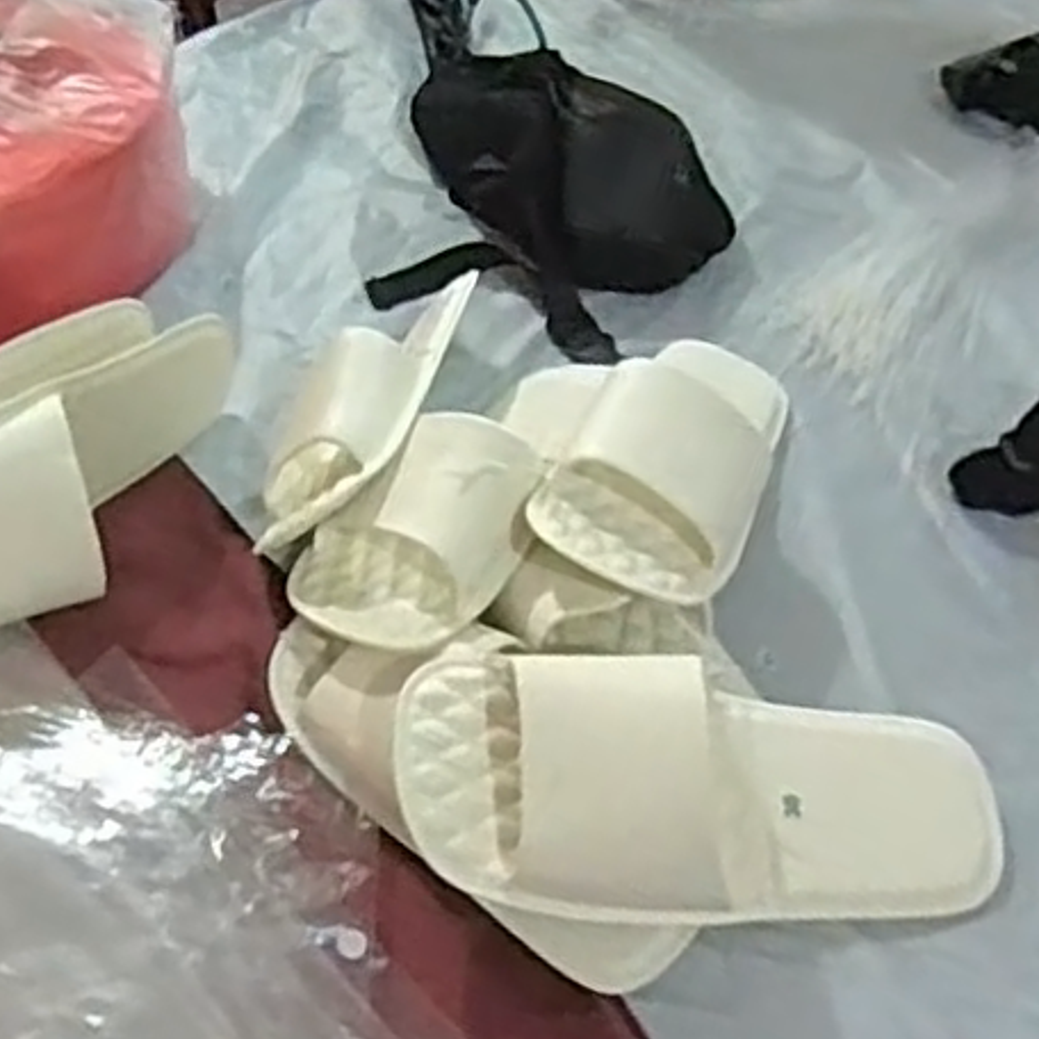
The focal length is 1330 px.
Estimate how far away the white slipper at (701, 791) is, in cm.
56.1
